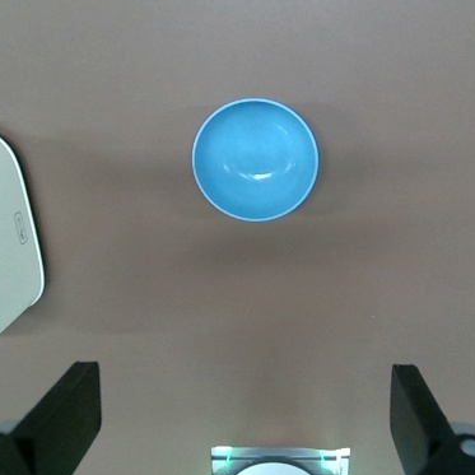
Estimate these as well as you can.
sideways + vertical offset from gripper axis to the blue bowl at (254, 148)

left: 19mm, up: 73mm

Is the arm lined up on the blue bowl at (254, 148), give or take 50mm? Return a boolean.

false

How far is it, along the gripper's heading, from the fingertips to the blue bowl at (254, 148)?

404mm

